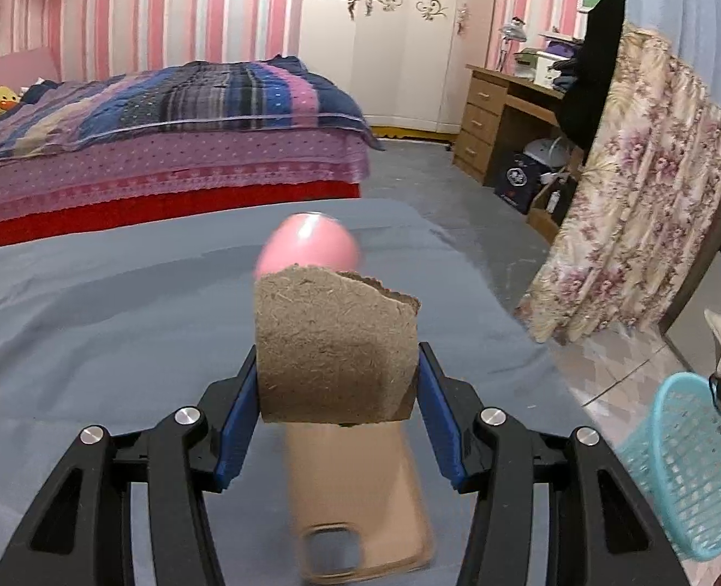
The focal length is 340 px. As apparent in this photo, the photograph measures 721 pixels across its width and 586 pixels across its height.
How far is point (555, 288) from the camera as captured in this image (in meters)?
0.82

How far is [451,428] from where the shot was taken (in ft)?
0.25

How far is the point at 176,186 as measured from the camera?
96.1 cm

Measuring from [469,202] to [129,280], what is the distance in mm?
1775

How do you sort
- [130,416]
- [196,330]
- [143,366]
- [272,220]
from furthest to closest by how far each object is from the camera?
[272,220], [196,330], [143,366], [130,416]

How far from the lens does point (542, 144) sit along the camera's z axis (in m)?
1.67

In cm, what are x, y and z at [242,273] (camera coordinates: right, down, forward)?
(-11.1, -1.7, 30.2)

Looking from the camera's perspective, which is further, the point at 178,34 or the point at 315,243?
the point at 178,34

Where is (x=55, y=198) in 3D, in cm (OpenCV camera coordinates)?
(-107.5, -31.3, 79.1)

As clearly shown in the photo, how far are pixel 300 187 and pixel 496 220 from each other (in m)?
1.05

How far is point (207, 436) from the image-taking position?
7.0cm

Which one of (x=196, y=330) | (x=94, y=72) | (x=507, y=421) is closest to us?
(x=507, y=421)

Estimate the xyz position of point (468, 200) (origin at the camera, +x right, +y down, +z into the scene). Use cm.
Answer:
(61.0, -51.0, 178.1)

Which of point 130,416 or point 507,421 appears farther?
point 130,416

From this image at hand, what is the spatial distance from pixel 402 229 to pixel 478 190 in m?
1.75

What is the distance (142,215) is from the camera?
0.97 metres

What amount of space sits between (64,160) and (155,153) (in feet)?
1.18

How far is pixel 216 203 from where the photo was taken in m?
1.05

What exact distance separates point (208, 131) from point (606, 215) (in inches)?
45.11

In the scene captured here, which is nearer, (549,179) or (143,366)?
(143,366)

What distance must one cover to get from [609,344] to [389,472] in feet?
4.12

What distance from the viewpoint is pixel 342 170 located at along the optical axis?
1.09m

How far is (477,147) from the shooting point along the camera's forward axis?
1.96 m
